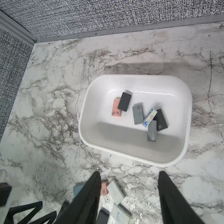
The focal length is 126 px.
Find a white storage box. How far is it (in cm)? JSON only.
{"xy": [189, 116], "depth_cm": 22.5}
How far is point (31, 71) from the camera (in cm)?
54.8
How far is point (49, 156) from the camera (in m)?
0.41
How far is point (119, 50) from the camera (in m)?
0.40
